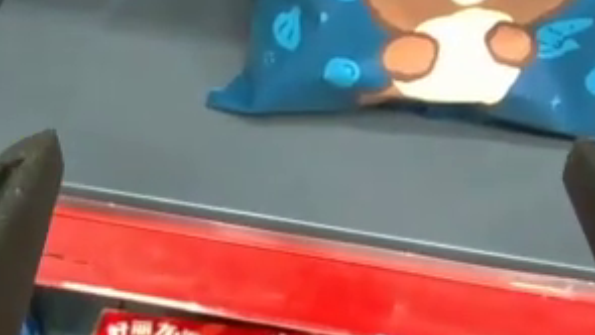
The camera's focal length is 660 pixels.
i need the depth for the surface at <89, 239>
approx. 28.1 cm
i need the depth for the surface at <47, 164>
approx. 11.1 cm
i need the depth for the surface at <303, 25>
approx. 26.9 cm
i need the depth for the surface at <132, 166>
approx. 29.3 cm
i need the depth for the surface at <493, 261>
approx. 27.9 cm
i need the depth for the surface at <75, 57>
approx. 33.4 cm
